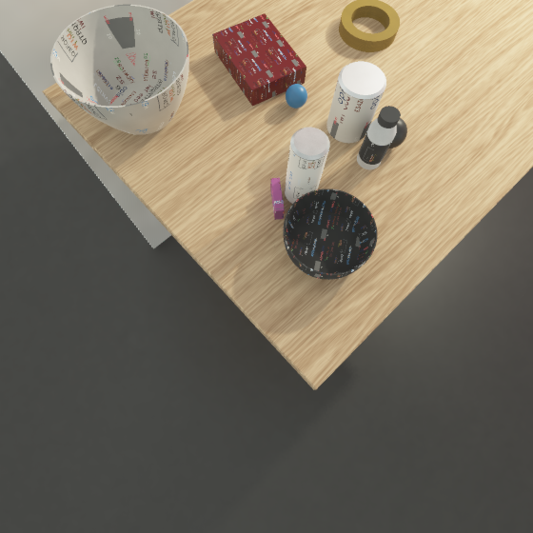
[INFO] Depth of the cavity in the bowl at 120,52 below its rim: 0.110 m
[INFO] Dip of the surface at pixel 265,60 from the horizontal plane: 0 deg
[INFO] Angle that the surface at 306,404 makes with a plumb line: 90 deg
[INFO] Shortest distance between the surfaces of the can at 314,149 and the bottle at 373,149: 0.093 m
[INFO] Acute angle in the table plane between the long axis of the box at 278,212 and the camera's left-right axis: 83 deg
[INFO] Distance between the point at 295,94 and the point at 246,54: 0.124 m
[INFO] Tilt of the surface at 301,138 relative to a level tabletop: 1 deg
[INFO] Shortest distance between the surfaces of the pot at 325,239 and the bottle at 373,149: 0.094 m
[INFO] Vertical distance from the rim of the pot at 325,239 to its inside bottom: 0.051 m
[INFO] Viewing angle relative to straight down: 19 deg
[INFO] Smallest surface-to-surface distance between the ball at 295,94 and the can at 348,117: 0.048 m
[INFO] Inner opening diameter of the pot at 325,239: 0.133 m
